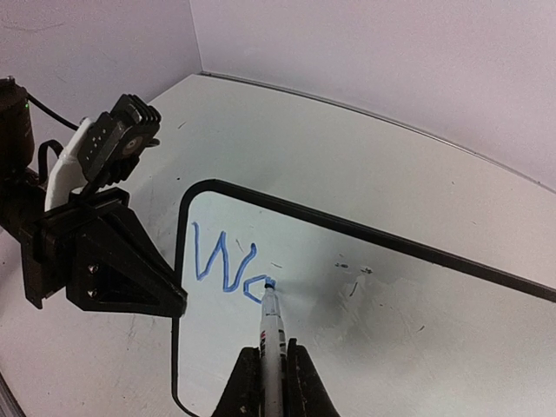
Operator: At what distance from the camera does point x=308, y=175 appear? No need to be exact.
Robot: 435 millimeters
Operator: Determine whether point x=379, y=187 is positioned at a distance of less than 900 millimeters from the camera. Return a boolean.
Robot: true
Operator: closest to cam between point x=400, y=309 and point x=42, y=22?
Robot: point x=400, y=309
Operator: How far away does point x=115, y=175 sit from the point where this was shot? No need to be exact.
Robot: 166 millimeters
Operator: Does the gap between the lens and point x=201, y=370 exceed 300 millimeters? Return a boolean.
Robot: false
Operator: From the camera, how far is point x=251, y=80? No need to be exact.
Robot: 684 millimeters
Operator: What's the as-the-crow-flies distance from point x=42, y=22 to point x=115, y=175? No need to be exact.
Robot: 462 millimeters
